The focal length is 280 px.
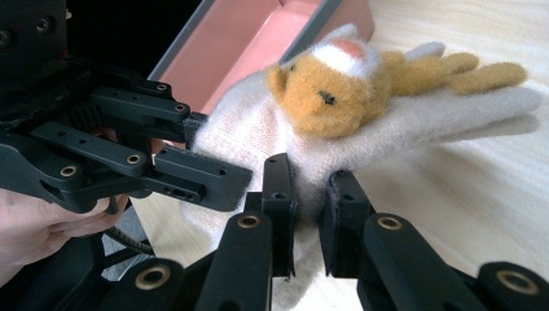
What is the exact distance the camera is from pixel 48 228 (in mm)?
174

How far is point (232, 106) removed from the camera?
0.461 ft

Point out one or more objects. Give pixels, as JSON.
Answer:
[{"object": "orange plush bear", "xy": [337, 91]}]

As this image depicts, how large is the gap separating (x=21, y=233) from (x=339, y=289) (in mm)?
219

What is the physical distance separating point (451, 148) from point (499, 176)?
37mm

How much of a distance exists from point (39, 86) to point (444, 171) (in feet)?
0.876

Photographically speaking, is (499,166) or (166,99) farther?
(499,166)

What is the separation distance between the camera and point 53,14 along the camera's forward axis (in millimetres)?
138

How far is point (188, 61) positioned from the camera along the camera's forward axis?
0.373 meters

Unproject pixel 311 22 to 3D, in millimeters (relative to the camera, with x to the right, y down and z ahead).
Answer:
(31, -110, 234)

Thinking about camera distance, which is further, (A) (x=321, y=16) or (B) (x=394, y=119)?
(A) (x=321, y=16)

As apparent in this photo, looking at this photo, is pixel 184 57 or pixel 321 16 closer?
pixel 321 16

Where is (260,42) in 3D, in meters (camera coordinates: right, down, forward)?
(-0.019, -0.163, 0.406)

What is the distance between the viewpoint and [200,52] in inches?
14.84

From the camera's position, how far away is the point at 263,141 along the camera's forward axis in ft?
0.404

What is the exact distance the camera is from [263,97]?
0.139m

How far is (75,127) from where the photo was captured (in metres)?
0.143

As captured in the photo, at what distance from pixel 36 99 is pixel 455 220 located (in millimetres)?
264
